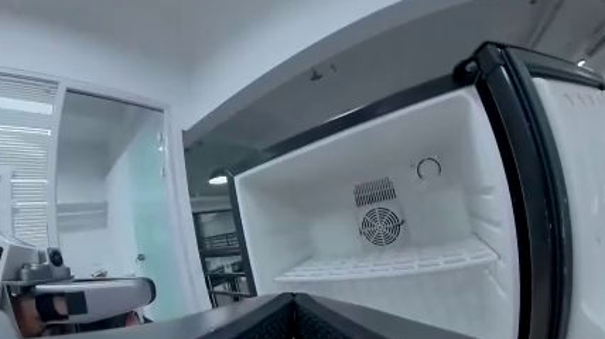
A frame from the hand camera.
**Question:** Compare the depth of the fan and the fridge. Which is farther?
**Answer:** fan

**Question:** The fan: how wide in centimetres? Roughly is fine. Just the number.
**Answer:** 8

